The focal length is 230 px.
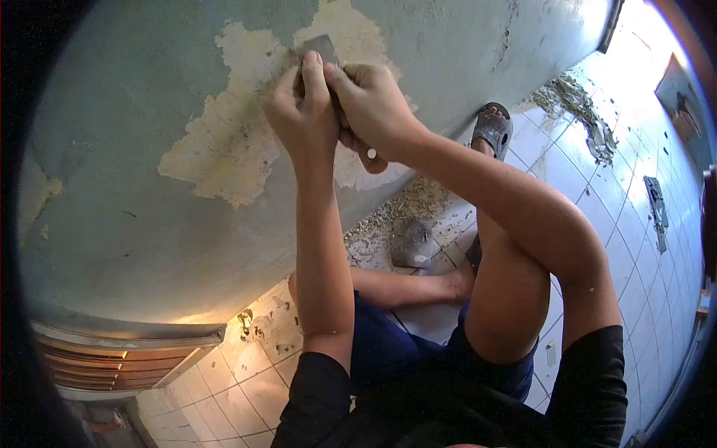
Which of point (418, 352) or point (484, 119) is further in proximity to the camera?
point (484, 119)

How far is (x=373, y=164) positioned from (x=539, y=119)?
2.907 feet

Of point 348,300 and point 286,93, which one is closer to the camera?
point 286,93

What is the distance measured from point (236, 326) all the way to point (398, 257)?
603 millimetres

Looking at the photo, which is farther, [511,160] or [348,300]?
[511,160]

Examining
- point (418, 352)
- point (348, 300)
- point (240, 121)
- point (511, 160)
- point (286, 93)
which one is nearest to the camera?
point (286, 93)

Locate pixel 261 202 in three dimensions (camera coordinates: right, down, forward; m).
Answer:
(-0.183, -0.038, 0.365)

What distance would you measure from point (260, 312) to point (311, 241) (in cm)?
55.5

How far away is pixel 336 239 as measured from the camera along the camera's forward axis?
27.1 cm

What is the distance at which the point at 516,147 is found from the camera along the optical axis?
2.170 ft

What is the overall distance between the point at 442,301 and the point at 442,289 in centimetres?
3.5

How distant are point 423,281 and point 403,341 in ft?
0.508

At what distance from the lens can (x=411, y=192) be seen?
0.679 m

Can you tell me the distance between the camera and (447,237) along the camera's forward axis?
2.041 feet

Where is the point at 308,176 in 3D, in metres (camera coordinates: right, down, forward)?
(-0.060, -0.049, 0.227)

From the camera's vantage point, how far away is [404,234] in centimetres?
63.2

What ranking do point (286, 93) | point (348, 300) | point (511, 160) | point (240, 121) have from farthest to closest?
1. point (511, 160)
2. point (348, 300)
3. point (240, 121)
4. point (286, 93)

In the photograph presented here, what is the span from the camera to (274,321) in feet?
2.105

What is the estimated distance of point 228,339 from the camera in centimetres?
65.4

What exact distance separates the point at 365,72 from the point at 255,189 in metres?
0.245

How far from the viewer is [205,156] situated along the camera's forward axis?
0.732 ft

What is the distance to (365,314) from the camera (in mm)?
526

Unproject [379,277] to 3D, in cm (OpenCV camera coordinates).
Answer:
(2.7, 12.6, 54.1)
